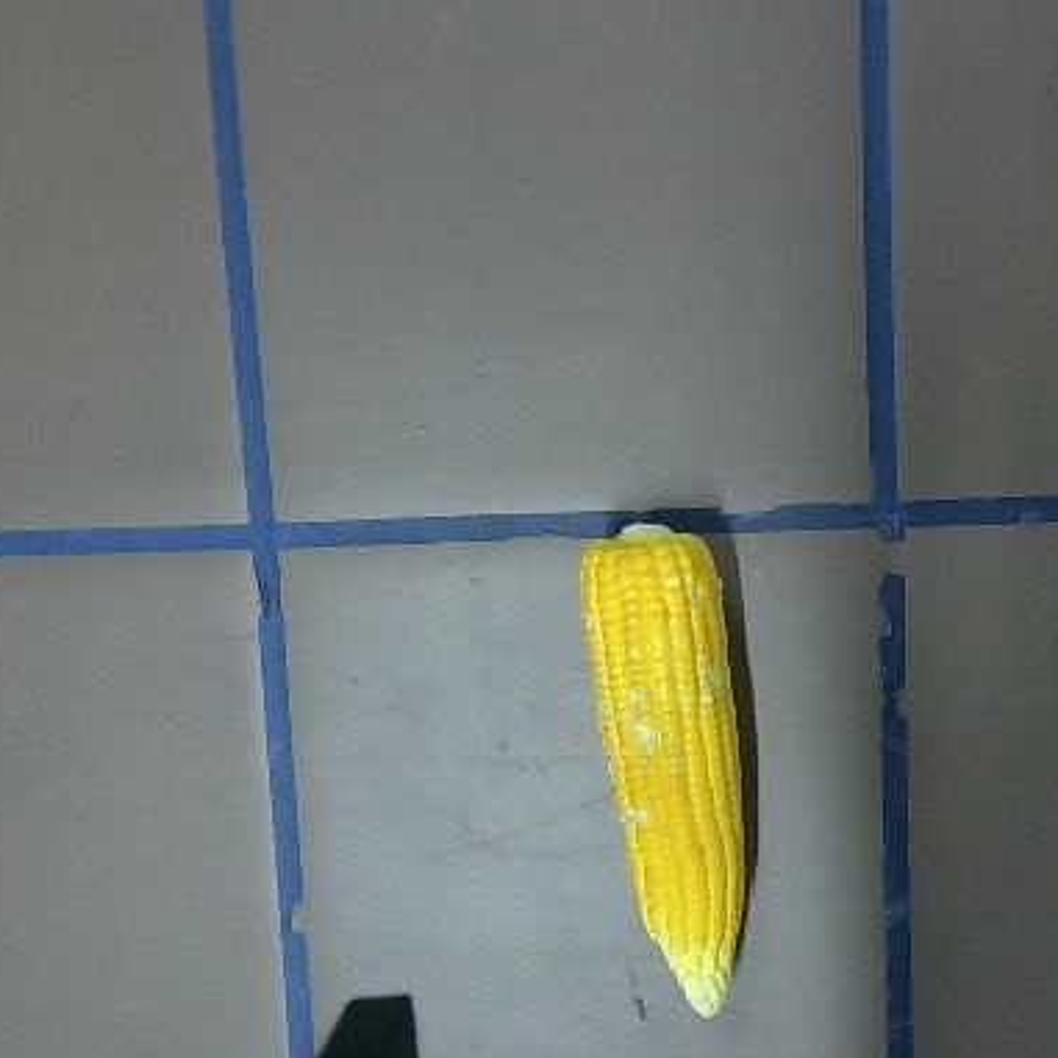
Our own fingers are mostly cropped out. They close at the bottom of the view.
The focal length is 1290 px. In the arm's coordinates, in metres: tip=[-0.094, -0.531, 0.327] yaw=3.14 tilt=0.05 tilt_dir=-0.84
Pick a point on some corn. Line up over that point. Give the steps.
Corn: pixel (651, 590)
Where the gripper would land: (768, 642)
Error right in the image ≈ -0.041 m
Error up in the image ≈ 0.026 m
Image right, in the arm's axes = (cos(yaw), sin(yaw)) = (cos(3.14), sin(3.14)) = (-1.000, 0.002)
Image up, in the arm's axes = (-sin(yaw), cos(yaw)) = (-0.002, -1.000)
Move = error right * image right + error up * image up = -0.041 * (-1.000, 0.002) + 0.026 * (-0.002, -1.000) = (0.041, -0.026) m
New position = tip + move = (-0.094, -0.531) + (0.041, -0.026) = (-0.053, -0.557) m
Distance to move = sqrt(0.041^2 + (-0.026)^2) = 0.049 m
Lined up before the move (within 0.02 m)? 0.049 >= 0.02, so no
